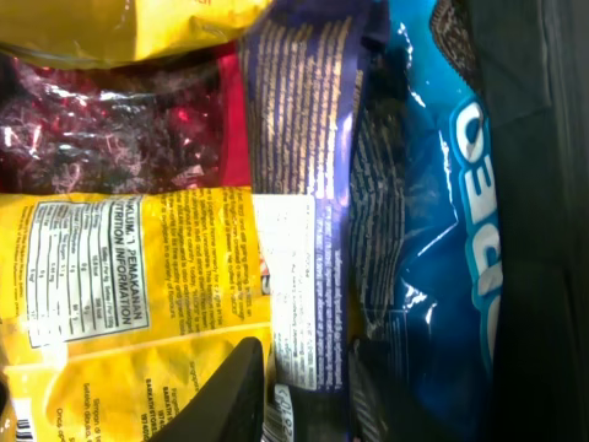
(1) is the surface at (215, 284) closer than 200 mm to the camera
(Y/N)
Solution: Y
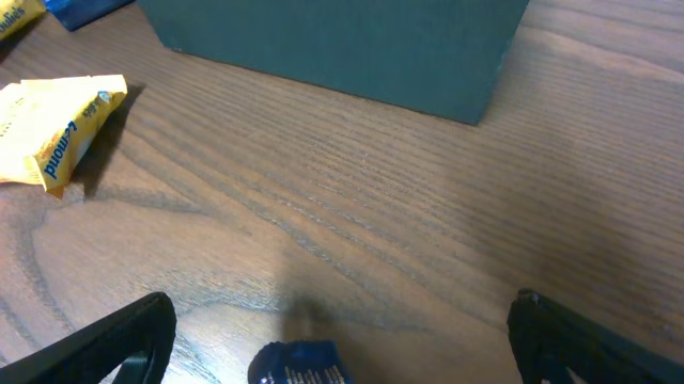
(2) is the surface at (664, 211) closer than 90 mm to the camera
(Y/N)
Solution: N
